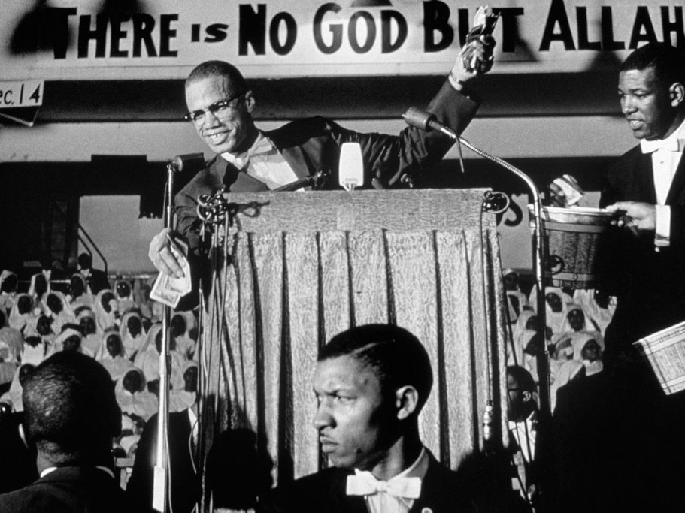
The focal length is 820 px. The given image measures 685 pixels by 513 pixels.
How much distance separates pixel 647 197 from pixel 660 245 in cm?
43

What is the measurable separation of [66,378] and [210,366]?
0.47m

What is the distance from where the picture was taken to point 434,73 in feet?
17.9

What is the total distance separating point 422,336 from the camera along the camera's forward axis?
7.89ft

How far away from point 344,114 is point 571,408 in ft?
10.5

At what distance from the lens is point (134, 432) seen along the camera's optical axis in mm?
7074

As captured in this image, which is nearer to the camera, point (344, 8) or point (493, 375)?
point (493, 375)

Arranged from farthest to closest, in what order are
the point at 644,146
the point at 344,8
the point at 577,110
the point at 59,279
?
the point at 59,279
the point at 577,110
the point at 344,8
the point at 644,146

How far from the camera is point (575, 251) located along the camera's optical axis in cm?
253

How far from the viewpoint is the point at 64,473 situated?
197cm

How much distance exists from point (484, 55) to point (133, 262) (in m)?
5.11

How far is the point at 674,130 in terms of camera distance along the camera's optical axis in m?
3.13

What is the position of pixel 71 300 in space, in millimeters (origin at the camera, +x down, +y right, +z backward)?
(403, -2466, -7443)

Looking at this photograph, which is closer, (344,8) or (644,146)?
(644,146)

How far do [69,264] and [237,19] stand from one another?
10.2 ft

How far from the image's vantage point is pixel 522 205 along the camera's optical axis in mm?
6931

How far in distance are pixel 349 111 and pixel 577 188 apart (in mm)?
3495

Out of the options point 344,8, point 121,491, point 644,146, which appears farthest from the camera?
point 344,8

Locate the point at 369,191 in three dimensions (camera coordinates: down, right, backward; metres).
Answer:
(-0.20, 0.08, -2.51)

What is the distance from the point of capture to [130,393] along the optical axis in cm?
723

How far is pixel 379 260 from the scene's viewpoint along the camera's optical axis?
8.07ft

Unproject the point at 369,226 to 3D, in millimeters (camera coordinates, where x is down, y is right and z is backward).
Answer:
(-91, 82, -2498)

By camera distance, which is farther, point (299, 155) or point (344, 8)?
point (344, 8)
